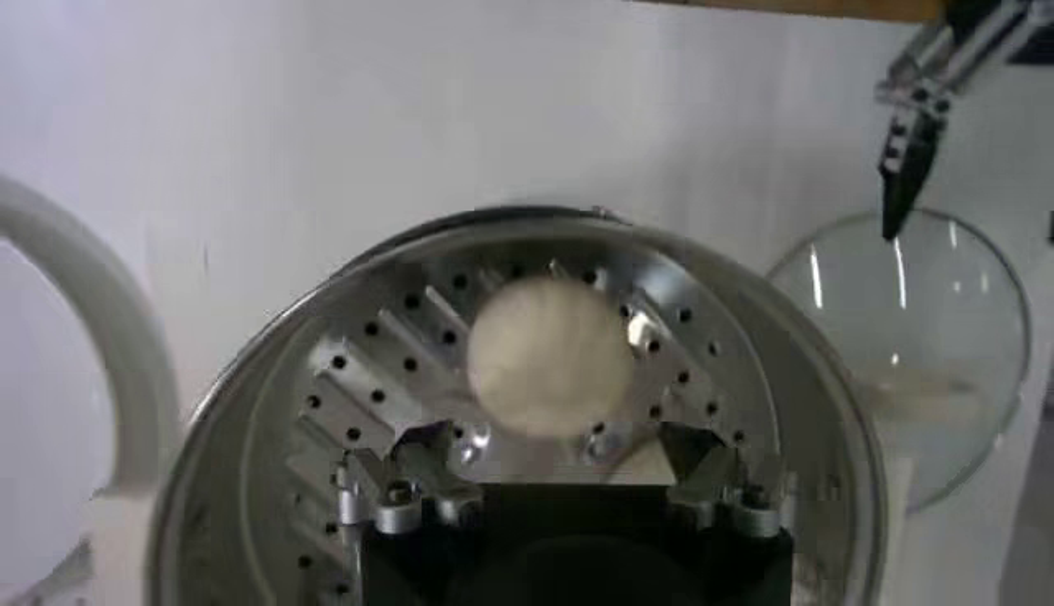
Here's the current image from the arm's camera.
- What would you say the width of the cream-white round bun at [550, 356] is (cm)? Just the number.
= 7.3
